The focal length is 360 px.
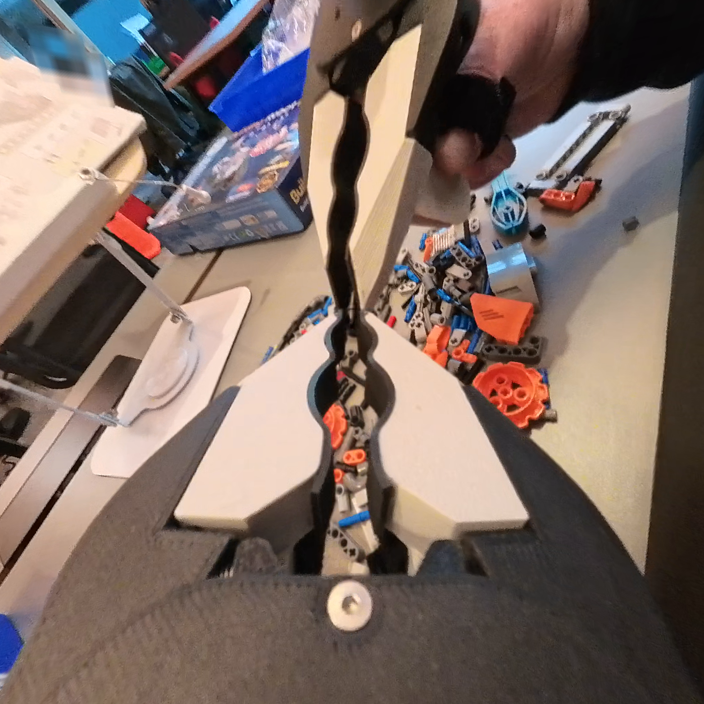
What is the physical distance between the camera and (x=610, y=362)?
0.190 m

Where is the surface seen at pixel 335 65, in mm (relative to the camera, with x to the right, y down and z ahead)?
(-7, -129, 164)

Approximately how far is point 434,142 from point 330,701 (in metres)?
0.155

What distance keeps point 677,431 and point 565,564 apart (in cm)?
13.8

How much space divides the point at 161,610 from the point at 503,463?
0.063 m

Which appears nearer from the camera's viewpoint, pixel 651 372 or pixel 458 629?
pixel 458 629

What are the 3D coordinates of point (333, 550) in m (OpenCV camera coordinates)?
(-0.011, 0.116, 0.213)

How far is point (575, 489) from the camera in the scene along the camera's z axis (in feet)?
0.225

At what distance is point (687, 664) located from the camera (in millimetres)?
116

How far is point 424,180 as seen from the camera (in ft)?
0.458

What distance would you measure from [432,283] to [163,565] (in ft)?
0.810

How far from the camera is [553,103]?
0.189 m

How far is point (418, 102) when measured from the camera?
0.415ft

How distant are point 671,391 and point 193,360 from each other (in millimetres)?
394

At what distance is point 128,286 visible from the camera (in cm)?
132.8

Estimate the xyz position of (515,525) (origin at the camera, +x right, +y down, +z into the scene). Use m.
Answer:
(0.029, 0.030, 0.063)

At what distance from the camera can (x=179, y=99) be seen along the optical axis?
3.510 m

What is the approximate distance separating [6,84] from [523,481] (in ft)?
1.592

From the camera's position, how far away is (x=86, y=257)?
1228mm
